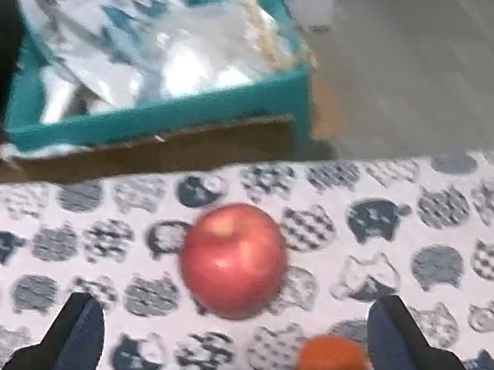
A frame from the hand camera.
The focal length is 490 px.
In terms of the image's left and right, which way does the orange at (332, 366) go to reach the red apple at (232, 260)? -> left
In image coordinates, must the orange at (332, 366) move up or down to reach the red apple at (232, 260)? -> up
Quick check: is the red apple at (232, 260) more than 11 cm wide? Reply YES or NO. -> NO.
